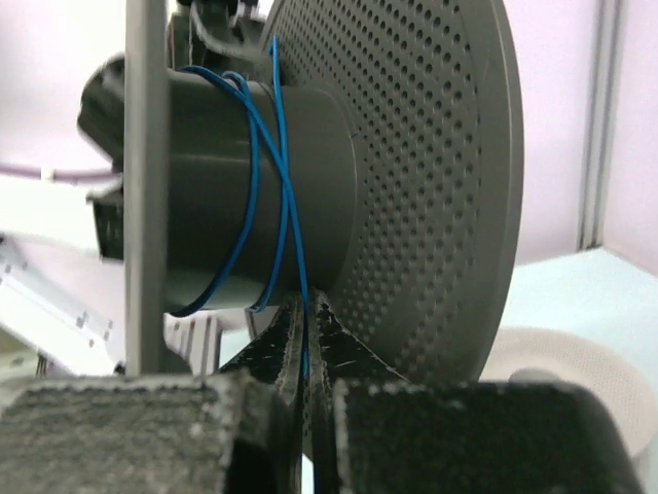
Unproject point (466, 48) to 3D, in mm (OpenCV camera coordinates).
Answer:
(32, -46, 105)

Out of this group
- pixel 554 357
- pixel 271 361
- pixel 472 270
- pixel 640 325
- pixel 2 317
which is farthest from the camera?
pixel 640 325

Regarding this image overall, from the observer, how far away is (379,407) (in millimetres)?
33

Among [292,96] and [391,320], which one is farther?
[292,96]

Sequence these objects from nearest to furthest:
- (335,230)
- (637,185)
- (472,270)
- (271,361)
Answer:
(271,361) < (472,270) < (335,230) < (637,185)

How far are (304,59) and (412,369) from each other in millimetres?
129

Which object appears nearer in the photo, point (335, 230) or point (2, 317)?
point (335, 230)

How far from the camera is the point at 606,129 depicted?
776mm

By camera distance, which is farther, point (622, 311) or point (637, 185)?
point (637, 185)

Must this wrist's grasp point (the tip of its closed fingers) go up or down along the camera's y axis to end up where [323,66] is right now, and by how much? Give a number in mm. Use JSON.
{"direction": "up", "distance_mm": 86}

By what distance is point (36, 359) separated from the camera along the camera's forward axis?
2.511 ft

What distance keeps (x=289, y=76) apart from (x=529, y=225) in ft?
2.531

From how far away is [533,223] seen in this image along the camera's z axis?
0.855 meters

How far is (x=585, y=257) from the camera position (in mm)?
806

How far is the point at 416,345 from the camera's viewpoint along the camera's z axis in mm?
123

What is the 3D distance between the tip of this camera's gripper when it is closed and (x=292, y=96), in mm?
79

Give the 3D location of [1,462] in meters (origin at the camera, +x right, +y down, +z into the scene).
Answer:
(-0.023, 0.015, 0.030)

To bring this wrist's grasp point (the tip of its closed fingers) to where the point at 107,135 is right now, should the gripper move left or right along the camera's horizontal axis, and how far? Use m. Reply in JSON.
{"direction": "left", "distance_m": 0.163}

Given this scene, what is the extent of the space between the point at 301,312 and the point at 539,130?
0.790m

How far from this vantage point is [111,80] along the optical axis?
1.030 ft

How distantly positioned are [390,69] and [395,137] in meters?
0.020

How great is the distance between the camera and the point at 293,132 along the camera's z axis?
16.2 centimetres

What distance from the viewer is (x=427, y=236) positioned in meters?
0.120

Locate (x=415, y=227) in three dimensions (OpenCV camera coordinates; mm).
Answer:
(24, -5, 123)

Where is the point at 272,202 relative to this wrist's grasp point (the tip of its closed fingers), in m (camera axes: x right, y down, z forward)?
(-0.012, -0.034, 0.009)

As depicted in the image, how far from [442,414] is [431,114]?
0.097m
